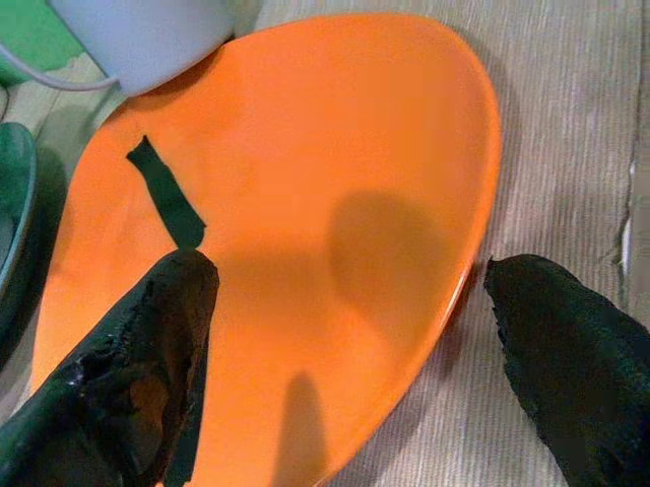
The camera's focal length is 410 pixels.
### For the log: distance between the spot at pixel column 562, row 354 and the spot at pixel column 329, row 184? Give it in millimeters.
Close to 102 mm.

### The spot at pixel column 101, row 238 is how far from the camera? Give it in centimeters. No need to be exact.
The camera is 22 cm from the spot at pixel column 101, row 238.

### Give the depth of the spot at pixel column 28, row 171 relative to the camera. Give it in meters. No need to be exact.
0.25 m.

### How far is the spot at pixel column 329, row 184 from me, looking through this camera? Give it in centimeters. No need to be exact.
The camera is 16 cm from the spot at pixel column 329, row 184.

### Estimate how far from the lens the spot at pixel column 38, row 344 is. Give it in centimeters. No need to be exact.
Roughly 21 cm.

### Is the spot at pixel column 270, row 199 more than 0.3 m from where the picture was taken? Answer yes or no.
No

